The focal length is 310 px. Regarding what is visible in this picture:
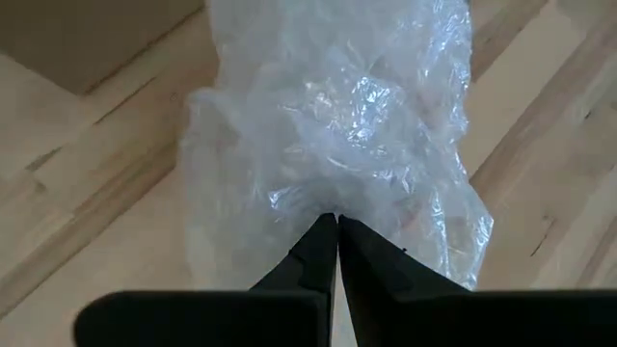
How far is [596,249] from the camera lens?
0.811 feet

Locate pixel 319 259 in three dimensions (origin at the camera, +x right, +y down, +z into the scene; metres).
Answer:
(0.002, 0.019, 0.070)

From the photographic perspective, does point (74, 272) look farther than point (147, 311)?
Yes

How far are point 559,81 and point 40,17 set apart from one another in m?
0.366

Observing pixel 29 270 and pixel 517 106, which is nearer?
pixel 29 270

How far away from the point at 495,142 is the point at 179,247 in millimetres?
252

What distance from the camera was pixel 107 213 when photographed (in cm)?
20.6

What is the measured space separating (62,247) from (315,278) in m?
0.213

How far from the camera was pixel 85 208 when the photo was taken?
8.06 inches

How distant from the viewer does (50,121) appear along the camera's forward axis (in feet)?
0.689

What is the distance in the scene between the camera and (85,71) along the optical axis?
0.198 meters

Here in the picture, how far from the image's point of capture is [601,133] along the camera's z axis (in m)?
0.265

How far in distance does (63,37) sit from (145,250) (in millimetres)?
131

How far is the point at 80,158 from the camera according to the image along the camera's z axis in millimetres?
209

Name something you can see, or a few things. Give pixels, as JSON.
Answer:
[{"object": "bubble wrap", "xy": [332, 204]}]

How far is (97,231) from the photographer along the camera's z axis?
0.669ft

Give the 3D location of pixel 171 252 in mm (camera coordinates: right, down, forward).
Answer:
(-93, 50, 207)

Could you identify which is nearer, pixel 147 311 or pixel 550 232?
pixel 147 311
